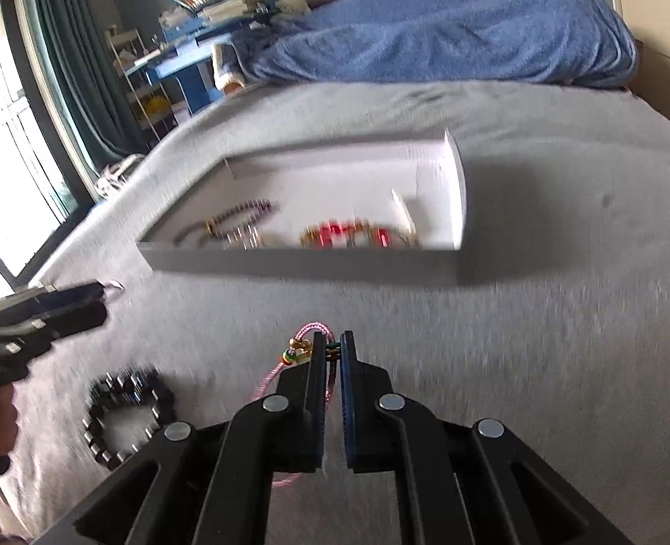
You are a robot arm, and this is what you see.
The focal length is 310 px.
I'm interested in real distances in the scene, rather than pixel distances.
A straight line from the point at (206, 66) to the point at (156, 115) would be 1.7 feet long.
Measured from the camera, the closer of the point at (159, 102) and the point at (330, 326) is the point at (330, 326).
Depth-wise, the point at (206, 66) exceeds the point at (485, 242) by 4.6 feet.
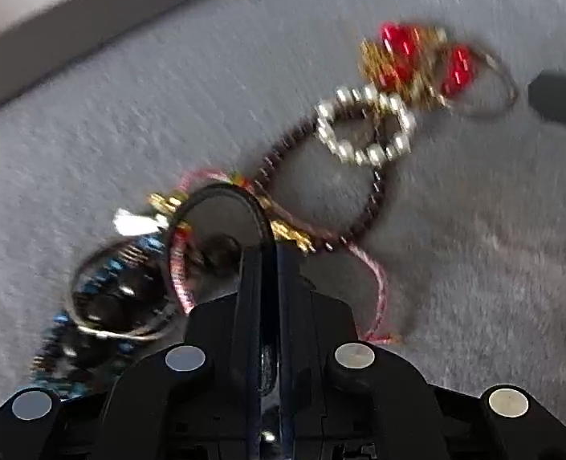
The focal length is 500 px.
A straight line from the point at (559, 154) to the point at (29, 26) would be 0.8 feet long.
Measured from the camera, the closer of the point at (240, 397) and the point at (29, 26) is the point at (240, 397).
Depth-wise, the point at (204, 228) exceeds the point at (364, 413) by 0.3 feet.
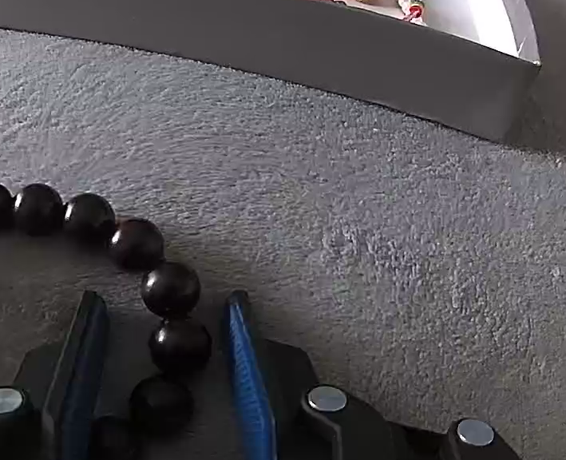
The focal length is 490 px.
A straight line from the point at (15, 58) to the point at (286, 288) would be 0.5 feet long.
Measured from the camera, the closer of the point at (151, 226) and the point at (95, 307) is the point at (95, 307).
